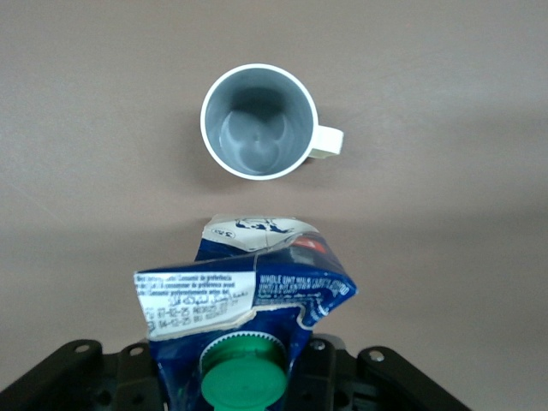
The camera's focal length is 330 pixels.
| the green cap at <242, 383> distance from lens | 11.2 cm |
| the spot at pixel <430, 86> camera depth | 32.7 cm |
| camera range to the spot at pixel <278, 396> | 11.7 cm |
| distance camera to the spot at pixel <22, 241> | 32.2 cm |
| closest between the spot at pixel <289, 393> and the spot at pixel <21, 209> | the spot at pixel <289, 393> |
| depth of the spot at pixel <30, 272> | 32.5 cm |
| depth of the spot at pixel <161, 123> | 31.7 cm |
